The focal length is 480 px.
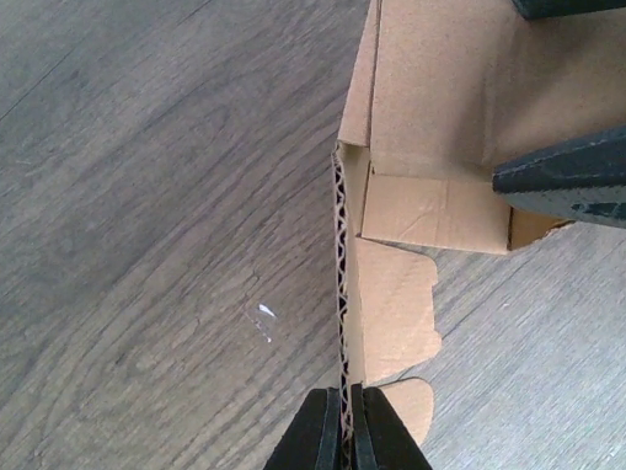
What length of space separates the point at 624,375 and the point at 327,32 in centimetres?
27.9

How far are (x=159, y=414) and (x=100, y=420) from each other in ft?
0.121

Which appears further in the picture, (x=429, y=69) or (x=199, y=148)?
(x=199, y=148)

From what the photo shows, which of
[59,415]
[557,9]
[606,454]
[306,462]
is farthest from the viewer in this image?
[59,415]

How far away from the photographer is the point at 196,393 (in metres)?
0.293

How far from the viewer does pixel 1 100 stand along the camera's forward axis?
1.094ft

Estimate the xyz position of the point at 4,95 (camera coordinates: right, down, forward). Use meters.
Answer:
(-0.206, -0.093, 0.334)

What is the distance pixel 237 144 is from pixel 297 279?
0.310 feet

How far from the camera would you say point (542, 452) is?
0.876 feet

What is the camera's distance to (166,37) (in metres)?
0.327

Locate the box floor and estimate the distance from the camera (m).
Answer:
[437, 78], 0.115 m

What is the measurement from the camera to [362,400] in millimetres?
82

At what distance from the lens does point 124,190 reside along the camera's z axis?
31.5cm

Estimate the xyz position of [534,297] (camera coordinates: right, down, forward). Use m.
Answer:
(0.132, 0.037, 0.279)

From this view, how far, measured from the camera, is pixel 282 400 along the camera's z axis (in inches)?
11.29

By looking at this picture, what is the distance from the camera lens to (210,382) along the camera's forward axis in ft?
0.961

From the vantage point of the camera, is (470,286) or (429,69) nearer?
(429,69)

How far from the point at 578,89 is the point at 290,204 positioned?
0.207 meters
